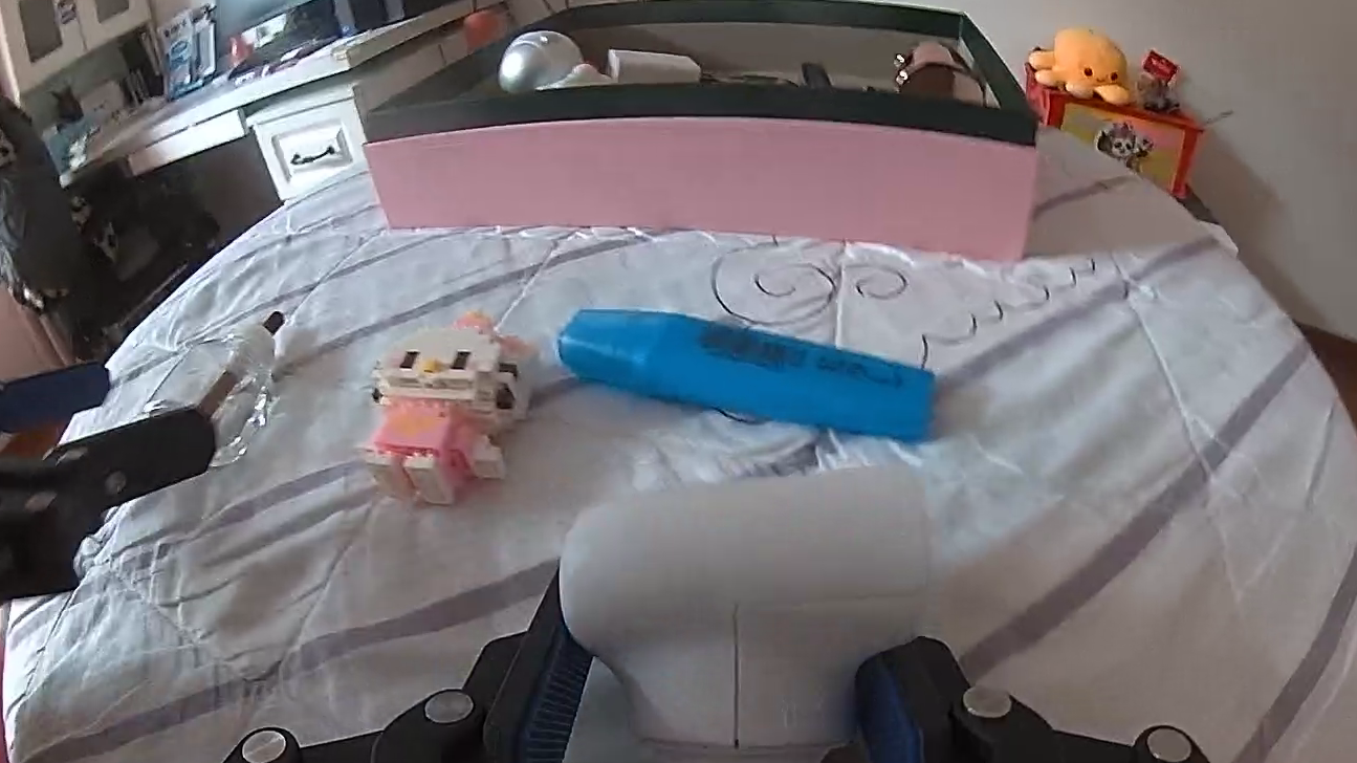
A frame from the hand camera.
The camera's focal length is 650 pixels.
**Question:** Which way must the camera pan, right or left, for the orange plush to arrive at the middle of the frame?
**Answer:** right

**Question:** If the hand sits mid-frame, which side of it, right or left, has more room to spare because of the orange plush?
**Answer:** left

